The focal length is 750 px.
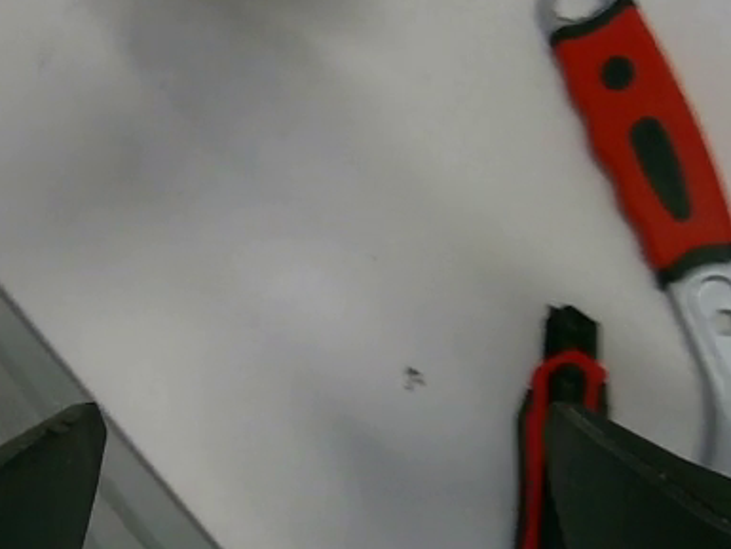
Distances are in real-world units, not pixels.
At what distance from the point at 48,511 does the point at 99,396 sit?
0.268 metres

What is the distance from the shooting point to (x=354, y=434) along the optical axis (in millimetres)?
308

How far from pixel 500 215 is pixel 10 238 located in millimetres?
282

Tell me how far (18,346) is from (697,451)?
34.4 centimetres

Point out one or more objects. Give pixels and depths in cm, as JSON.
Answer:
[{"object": "red-handled adjustable wrench", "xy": [657, 175], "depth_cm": 26.4}]

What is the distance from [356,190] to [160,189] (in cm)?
11.1

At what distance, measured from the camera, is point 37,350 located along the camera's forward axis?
1.314ft

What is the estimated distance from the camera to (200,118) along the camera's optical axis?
373 millimetres

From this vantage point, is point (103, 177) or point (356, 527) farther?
point (103, 177)

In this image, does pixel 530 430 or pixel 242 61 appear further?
pixel 242 61

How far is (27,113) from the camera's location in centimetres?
42.9

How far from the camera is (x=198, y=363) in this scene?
0.347m

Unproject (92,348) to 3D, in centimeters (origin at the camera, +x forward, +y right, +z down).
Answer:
(37.7, -14.1, 3.8)

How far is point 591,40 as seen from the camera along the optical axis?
28.4 cm

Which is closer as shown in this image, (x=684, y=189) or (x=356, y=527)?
(x=684, y=189)

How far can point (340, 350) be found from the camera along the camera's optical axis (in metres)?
0.318

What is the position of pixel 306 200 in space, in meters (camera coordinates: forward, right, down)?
(0.338, -0.027, -0.033)

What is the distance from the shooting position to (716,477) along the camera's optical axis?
0.338 feet
